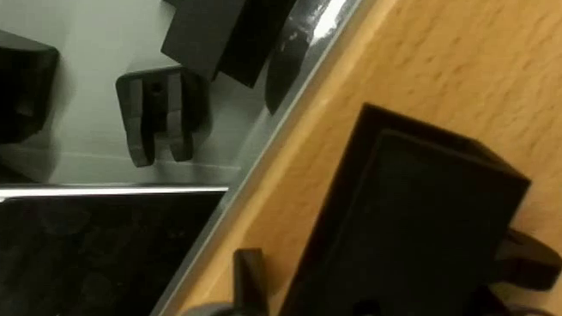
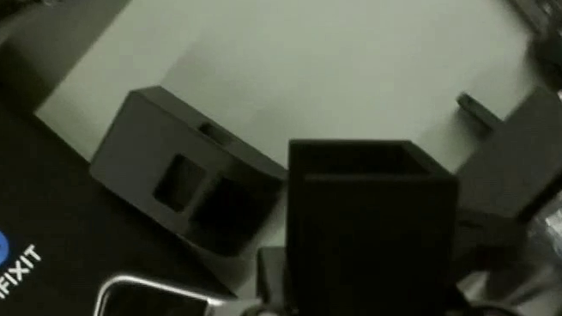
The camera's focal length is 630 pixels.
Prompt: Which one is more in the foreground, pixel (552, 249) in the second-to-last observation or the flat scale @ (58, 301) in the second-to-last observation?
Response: pixel (552, 249) in the second-to-last observation

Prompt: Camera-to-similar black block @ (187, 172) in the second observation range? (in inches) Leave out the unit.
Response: 11.1

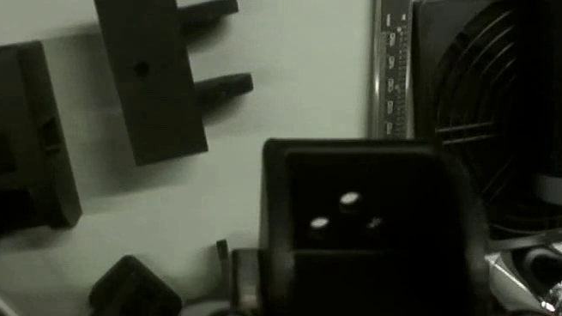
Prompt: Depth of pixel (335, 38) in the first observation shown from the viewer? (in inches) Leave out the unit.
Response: 7.7

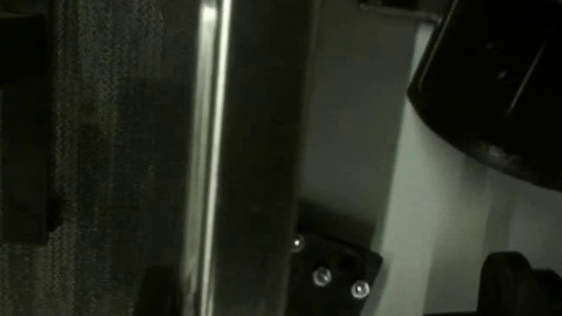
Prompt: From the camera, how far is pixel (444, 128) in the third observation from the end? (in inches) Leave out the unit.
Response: 12.2

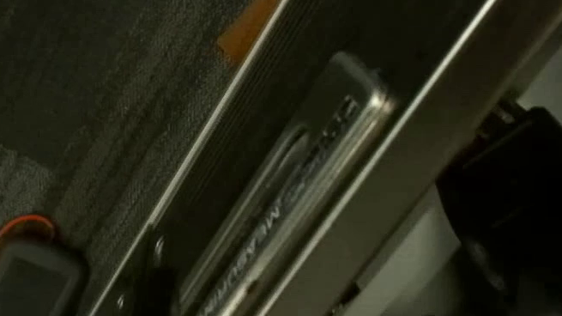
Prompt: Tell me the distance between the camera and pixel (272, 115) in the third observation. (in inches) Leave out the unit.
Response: 11.9

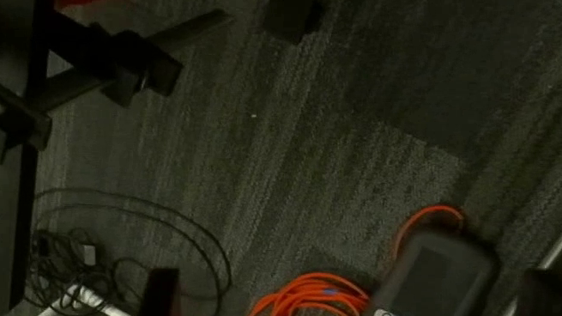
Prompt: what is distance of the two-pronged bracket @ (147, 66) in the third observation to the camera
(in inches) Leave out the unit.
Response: 10.1

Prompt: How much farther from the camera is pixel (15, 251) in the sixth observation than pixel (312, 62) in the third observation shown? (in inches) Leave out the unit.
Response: 2.3

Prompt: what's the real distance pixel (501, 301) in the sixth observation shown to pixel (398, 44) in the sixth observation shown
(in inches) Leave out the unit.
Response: 19.7

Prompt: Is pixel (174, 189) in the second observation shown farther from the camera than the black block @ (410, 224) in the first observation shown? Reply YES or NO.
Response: YES

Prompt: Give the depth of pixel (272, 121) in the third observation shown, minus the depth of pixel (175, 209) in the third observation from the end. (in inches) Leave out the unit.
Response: -28.5

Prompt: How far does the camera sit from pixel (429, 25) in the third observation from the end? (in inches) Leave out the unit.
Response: 8.0

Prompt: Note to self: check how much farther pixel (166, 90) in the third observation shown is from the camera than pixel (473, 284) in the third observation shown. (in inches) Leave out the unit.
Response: 4.6

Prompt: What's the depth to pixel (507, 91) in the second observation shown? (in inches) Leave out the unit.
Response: 12.0

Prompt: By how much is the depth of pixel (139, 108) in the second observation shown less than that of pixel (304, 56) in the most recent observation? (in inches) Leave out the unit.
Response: 33.1

